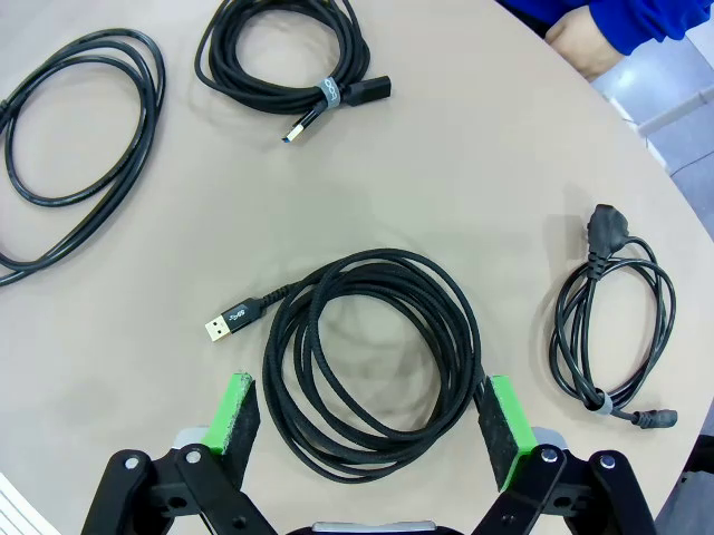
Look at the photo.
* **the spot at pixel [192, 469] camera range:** 83 millimeters.
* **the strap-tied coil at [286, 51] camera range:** 268 millimeters.
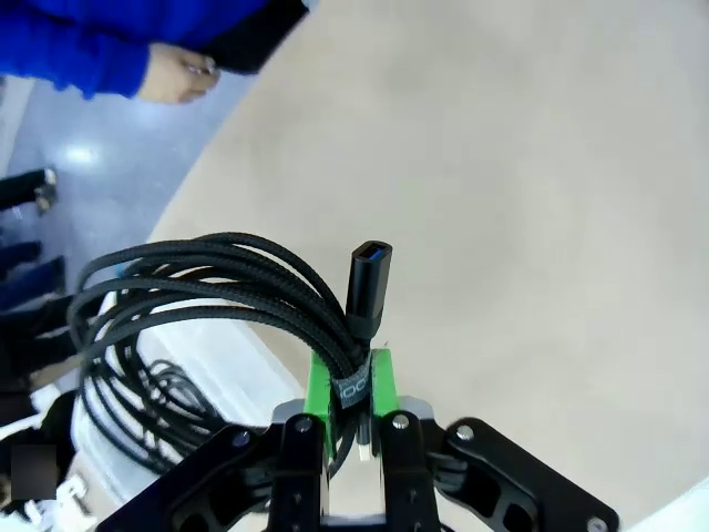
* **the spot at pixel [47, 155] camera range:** 2101 millimeters.
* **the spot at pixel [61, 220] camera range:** 2086 millimeters.
